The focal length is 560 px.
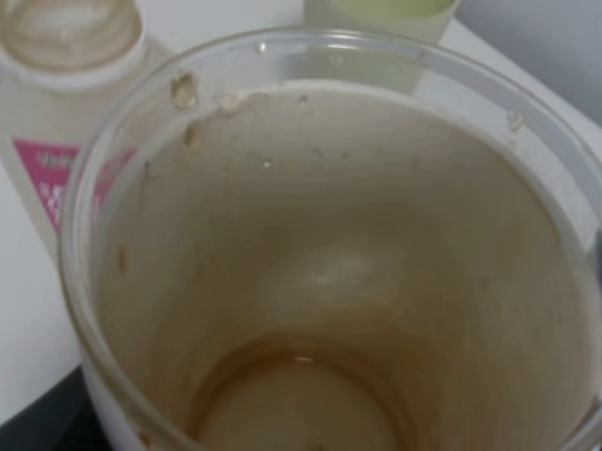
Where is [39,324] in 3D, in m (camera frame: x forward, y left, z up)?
(0.265, 0.120, -0.044)

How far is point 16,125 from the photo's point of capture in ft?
1.100

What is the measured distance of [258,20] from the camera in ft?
1.465

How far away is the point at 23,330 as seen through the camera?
0.861 ft

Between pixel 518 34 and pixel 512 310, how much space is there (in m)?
0.442

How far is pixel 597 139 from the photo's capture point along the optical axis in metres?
0.438

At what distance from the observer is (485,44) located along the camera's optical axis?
51.3cm

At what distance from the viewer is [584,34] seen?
0.477 metres

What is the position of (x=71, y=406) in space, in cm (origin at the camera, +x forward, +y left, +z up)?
(9.3, 3.7, -2.9)

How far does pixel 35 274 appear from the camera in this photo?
0.280 m

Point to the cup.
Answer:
(328, 263)

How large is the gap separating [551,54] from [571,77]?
1.03 inches

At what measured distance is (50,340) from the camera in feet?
0.857

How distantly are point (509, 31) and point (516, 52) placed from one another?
20mm
